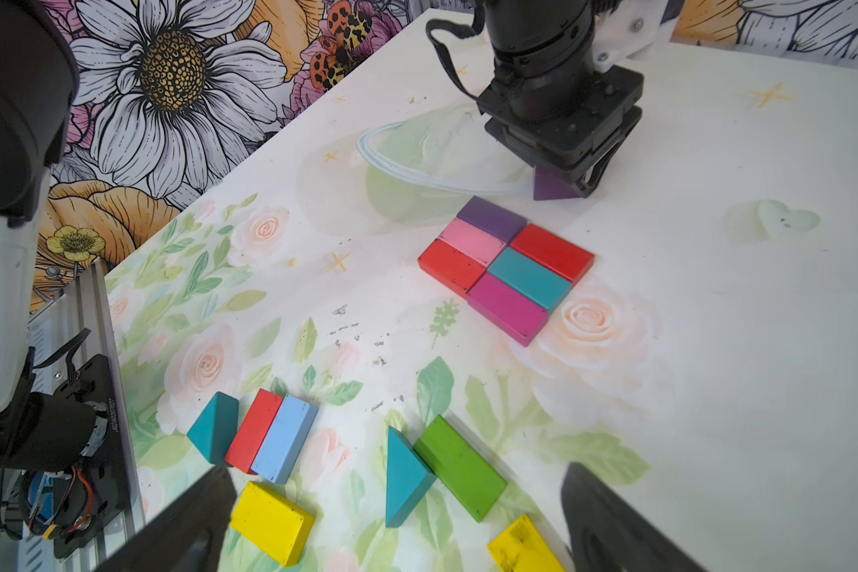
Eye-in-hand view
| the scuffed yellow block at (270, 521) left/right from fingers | Left: 3.7 inches |
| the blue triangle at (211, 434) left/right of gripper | Left |
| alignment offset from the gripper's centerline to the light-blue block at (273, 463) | Left: 3.9 inches, down: 5.8 inches |
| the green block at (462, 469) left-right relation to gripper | Right |
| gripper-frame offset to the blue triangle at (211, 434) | Left: 6.2 inches, down: 5.5 inches, forward: 5.3 inches |
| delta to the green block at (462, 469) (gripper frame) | Right: 1.7 inches, down: 4.4 inches, forward: 3.4 inches |
